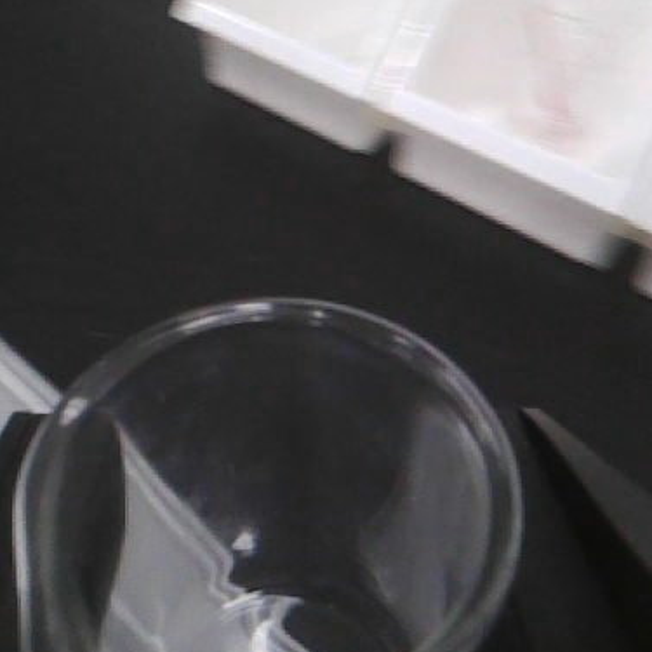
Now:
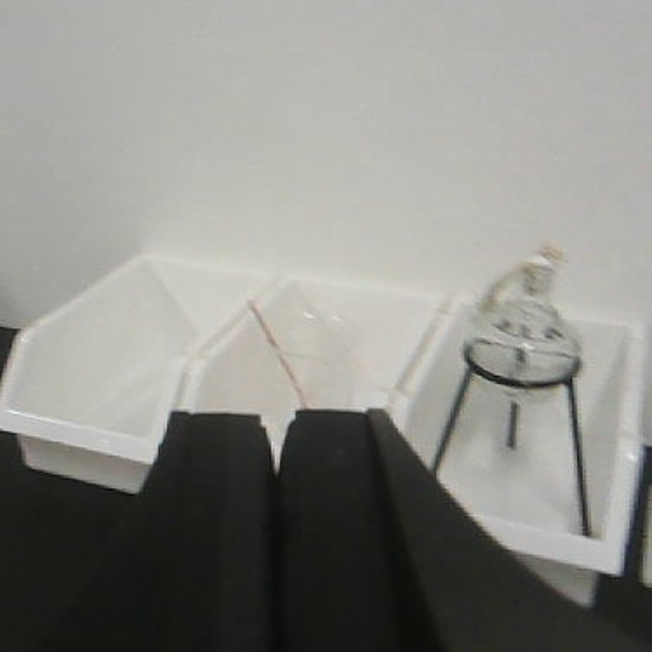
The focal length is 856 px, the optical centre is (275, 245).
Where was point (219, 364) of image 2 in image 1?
[468, 1]
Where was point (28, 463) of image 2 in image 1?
[209, 76]
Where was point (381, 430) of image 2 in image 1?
on the gripper
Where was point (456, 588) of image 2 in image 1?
on the gripper
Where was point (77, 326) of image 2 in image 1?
out of view
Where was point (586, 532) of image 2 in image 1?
out of view
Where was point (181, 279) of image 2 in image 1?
out of view
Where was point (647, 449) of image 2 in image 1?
out of view
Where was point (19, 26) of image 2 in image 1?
out of view
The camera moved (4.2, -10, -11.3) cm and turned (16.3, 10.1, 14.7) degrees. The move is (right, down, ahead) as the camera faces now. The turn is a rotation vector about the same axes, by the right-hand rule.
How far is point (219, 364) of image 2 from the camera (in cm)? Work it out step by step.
Same point in image 1: (468, 1)
Lens distortion: small
Corrected for the turn = (468, 1) rotated by (-16.3, -10.1, -14.7) degrees = (276, 232)
Parallax in y = 232 - 364 = -132 px
Pixels from centre = 232 - 245 = -13 px
Depth = (focal length * move down - pixels from centre * move ahead) / parallax = (856 * (-10) - (-13) * (-11.3)) / (-132) = (-8560 - 146.9) / (-132) = -8706.9 / (-132) = 66.0 cm
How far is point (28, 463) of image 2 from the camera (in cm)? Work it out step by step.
Same point in image 1: (209, 76)
Lens distortion: small
Corrected for the turn = (209, 76) rotated by (-16.3, -10.1, -14.7) degrees = (45, 361)
Parallax in y = 361 - 463 = -102 px
Pixels from centre = 361 - 245 = 116 px
Depth = (focal length * move down - pixels from centre * move ahead) / parallax = (856 * (-10) - 116 * (-11.3)) / (-102) = (-8560 - (-1310.8)) / (-102) = -7249.2 / (-102) = 71.1 cm
